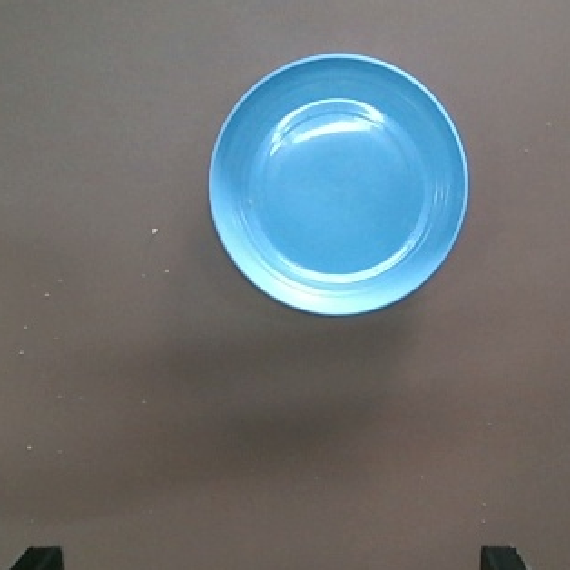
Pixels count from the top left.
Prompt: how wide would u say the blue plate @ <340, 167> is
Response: It measures about 197 millimetres.

